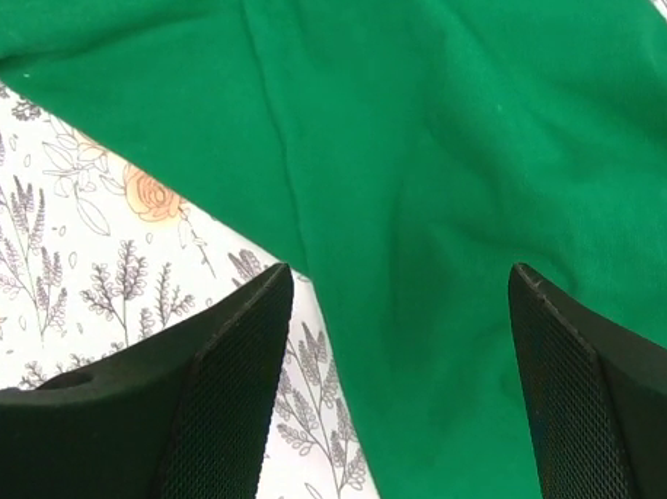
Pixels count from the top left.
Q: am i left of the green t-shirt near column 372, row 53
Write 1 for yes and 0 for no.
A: 0
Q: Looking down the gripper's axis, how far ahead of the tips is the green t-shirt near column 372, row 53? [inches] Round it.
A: 4
